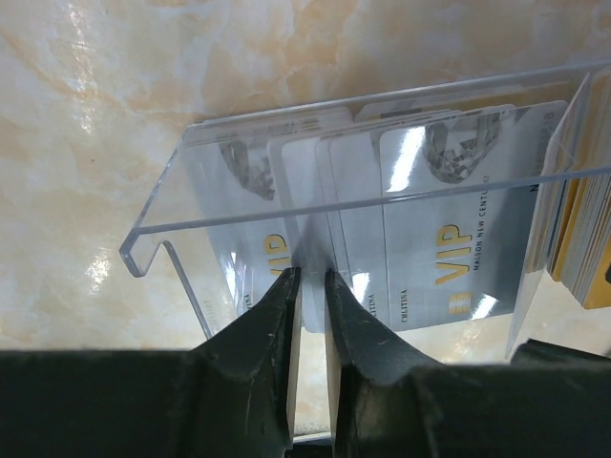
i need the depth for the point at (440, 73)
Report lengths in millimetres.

About 131 millimetres from the camera.

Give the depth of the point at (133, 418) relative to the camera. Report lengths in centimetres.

Looks like 3.1 centimetres.

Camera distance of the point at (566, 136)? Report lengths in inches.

Close to 4.9 inches.

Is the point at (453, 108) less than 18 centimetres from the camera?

yes

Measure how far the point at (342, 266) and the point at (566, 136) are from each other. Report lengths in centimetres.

8.1 centimetres

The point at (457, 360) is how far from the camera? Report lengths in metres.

0.221 metres.

